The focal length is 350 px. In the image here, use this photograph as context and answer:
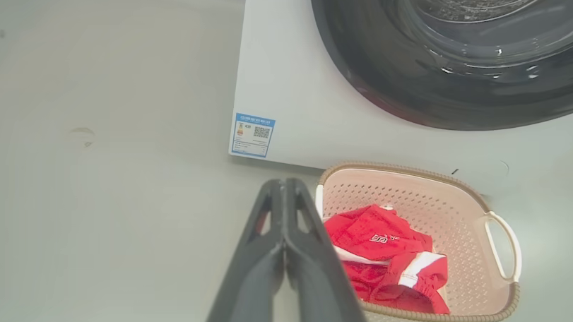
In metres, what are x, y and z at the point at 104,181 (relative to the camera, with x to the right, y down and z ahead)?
(-0.330, 0.039, 0.632)

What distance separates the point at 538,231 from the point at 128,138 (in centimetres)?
90.5

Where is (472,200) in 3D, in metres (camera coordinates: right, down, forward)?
(0.315, 0.067, 0.575)

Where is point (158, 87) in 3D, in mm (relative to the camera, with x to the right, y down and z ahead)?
(-294, -169, 805)

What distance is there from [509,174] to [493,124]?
229mm

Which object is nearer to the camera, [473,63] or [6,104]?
[473,63]

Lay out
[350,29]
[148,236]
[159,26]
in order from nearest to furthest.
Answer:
[350,29]
[148,236]
[159,26]

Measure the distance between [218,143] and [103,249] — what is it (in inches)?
11.66

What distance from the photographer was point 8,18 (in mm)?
858

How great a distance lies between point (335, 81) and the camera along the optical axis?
52.1cm

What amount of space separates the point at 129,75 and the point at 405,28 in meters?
0.65

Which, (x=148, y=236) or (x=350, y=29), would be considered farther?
(x=148, y=236)

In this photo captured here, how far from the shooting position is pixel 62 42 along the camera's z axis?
2.752 feet

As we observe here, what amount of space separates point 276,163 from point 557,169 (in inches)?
29.79

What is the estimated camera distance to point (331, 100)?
554mm

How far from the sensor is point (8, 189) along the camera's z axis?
58.8 centimetres

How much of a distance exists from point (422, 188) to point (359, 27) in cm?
32.4

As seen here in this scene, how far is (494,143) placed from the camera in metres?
0.61

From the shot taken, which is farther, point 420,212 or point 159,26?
point 159,26

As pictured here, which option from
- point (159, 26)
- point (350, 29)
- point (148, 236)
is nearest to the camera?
point (350, 29)

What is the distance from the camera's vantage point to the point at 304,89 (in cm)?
53.8

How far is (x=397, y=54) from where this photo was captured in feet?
1.45

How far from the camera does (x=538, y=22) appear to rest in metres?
0.44
